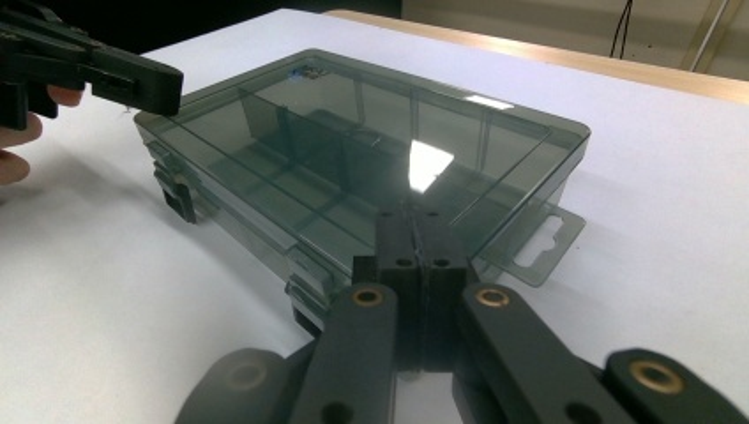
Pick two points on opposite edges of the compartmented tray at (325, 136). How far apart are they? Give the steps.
Physical span: about 20.1 cm
Opposite edges: (179, 213), (587, 137)
Span in pixels = sqrt((587 - 179)^2 + (213 - 137)^2) = 415 px
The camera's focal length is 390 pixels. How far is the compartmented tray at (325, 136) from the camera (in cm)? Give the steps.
Depth = focal length * physical span / span in pixels = 390 * 20.1 / 415 = 18.9 cm
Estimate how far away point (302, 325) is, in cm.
14.4
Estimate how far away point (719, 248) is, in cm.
17.4
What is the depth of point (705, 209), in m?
0.193
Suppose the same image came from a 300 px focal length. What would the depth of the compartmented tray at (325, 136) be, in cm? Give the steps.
Depth = focal length * physical span / span in pixels = 300 * 20.1 / 415 = 14.5 cm
